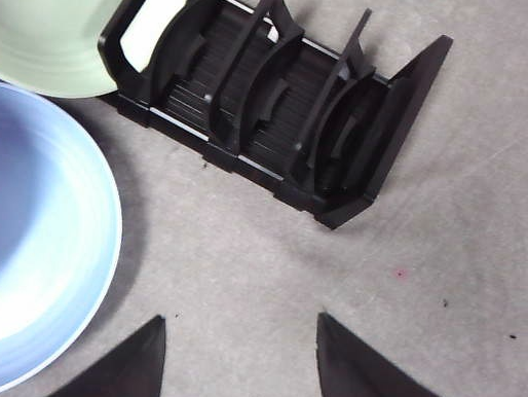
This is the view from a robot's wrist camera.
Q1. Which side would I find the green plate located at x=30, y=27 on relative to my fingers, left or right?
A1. left

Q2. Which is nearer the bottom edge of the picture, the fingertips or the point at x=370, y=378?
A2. the point at x=370, y=378

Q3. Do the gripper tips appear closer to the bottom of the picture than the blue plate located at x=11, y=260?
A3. yes

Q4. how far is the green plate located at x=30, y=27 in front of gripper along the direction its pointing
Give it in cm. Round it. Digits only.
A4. 20

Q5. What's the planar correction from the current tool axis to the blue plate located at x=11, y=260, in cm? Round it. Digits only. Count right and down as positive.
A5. (-15, 6)

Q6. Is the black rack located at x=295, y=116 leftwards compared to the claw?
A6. no

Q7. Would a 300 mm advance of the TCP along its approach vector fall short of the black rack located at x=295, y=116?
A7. no

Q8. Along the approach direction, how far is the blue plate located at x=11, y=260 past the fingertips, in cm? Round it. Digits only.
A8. 17

